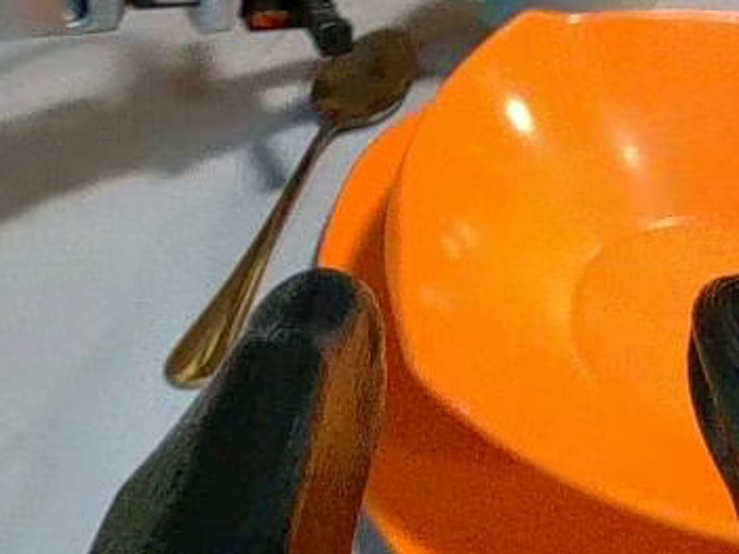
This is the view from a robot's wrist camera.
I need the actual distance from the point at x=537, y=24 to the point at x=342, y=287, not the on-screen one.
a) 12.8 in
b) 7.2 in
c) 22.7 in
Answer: b
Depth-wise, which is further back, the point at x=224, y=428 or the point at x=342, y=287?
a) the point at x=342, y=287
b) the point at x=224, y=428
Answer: a
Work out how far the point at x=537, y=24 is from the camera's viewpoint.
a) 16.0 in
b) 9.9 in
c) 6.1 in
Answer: b
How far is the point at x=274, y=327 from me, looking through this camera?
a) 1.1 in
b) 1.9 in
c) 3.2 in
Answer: c
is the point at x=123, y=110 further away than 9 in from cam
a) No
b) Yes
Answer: b
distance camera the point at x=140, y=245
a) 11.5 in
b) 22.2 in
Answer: a
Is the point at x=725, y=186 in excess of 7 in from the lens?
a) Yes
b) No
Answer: a
